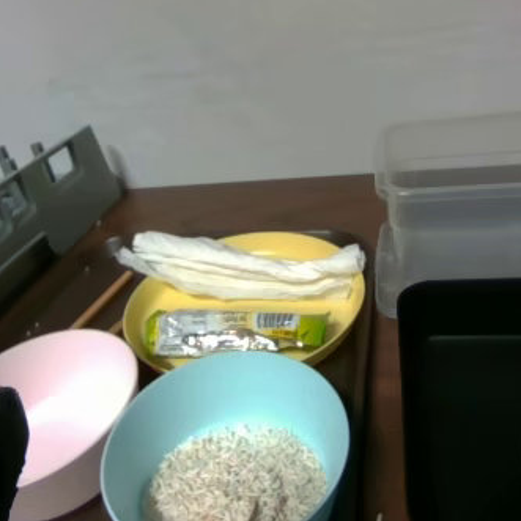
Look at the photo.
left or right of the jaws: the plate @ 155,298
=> Left, I think.
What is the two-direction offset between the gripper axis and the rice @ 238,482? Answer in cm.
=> The alignment correction needed for the rice @ 238,482 in the gripper frame is 1.7 cm to the left and 14.3 cm down.
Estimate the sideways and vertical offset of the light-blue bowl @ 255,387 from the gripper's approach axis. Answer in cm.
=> It's 1.0 cm to the left and 12.8 cm down.
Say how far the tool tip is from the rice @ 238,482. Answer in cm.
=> Something like 18.3 cm.
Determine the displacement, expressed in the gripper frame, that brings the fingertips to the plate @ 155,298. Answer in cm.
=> Using the gripper's own axes, the move from the fingertips to the plate @ 155,298 is 9.9 cm to the left, 14.3 cm down and 29.9 cm forward.
